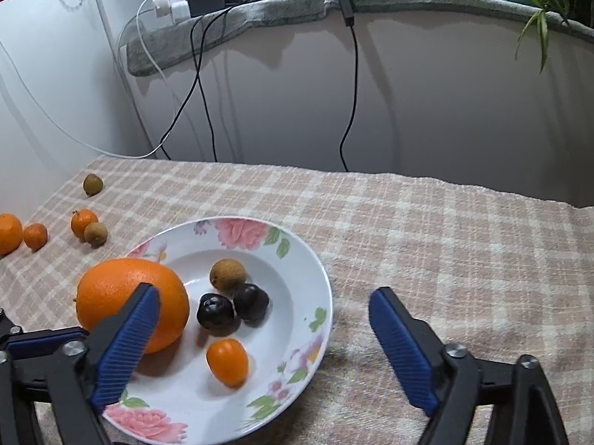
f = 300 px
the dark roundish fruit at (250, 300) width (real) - 23 mm
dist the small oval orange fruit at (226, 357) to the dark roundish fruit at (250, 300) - 43 mm
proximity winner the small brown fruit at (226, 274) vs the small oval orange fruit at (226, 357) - the small oval orange fruit
